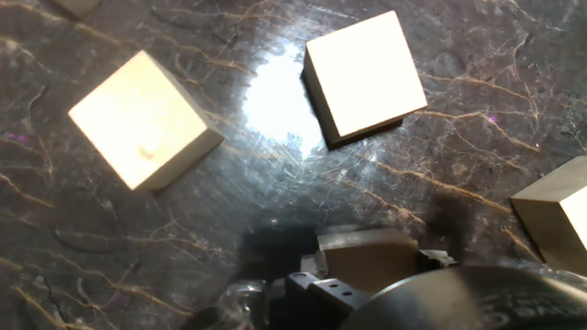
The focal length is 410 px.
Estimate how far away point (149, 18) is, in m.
0.253
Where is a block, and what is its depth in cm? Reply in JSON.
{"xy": [359, 68], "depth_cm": 20.7}
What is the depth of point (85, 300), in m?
0.249
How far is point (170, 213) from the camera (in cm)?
25.2
